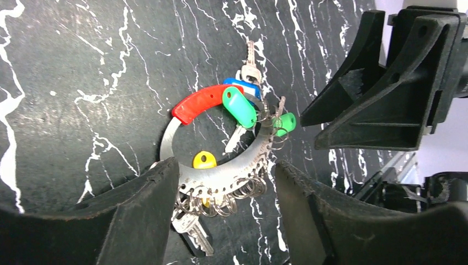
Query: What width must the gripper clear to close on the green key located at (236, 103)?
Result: 2.1 cm.
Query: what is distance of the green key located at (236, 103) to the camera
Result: 22.4 cm.
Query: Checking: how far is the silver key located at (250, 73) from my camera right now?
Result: 25.6 cm.
